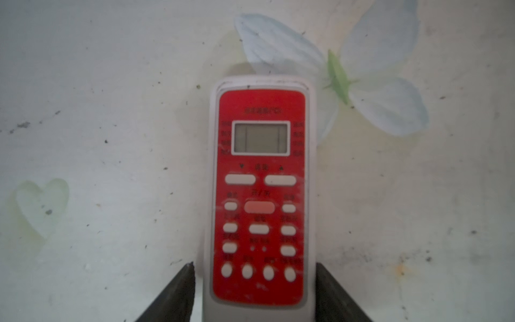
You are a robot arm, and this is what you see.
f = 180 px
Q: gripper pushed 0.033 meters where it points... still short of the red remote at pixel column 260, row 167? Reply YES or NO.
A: NO
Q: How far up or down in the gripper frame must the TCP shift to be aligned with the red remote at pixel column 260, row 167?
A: 0.050 meters up in the wrist view.
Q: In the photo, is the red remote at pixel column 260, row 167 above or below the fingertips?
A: In the photo, the red remote at pixel column 260, row 167 is above the fingertips.
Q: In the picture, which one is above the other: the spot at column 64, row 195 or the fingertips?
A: In the picture, the spot at column 64, row 195 is above the fingertips.
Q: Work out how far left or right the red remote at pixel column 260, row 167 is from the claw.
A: 0.005 meters right, roughly.
